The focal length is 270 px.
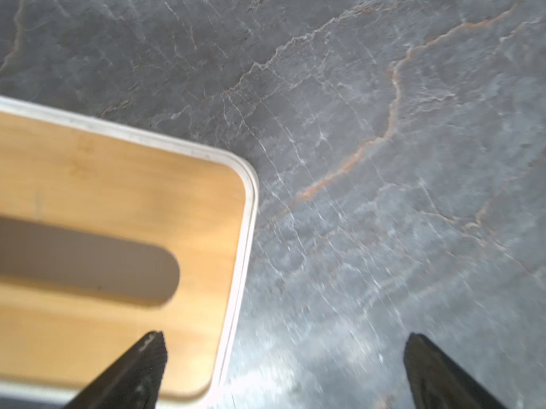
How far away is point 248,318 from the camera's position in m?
0.197

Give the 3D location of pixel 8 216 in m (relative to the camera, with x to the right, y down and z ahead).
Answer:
(-0.122, 0.005, 0.132)

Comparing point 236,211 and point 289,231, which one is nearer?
point 236,211

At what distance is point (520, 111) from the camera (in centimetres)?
18.3

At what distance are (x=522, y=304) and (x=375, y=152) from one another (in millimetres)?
169

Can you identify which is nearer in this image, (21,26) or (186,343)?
(186,343)

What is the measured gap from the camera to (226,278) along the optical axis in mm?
133

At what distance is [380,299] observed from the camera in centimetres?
19.9

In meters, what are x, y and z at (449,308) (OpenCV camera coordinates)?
(0.139, 0.075, 0.201)

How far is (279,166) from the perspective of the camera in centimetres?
18.4

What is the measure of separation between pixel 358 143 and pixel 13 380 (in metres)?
0.221

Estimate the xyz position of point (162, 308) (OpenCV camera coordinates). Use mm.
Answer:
(-53, 47, 135)

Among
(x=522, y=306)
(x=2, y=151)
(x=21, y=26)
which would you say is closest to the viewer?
(x=2, y=151)

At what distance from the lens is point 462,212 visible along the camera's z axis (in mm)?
192

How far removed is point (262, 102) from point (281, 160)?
0.038m

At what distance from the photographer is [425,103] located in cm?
18.1

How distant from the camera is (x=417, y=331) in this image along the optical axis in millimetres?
203

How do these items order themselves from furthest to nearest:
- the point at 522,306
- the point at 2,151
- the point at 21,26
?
the point at 522,306 > the point at 21,26 > the point at 2,151

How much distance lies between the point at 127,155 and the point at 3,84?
0.122 m

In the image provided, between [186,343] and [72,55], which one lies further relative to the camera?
[72,55]

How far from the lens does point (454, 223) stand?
0.632ft

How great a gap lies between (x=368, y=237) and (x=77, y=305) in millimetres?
174

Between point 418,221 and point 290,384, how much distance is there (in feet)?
0.491
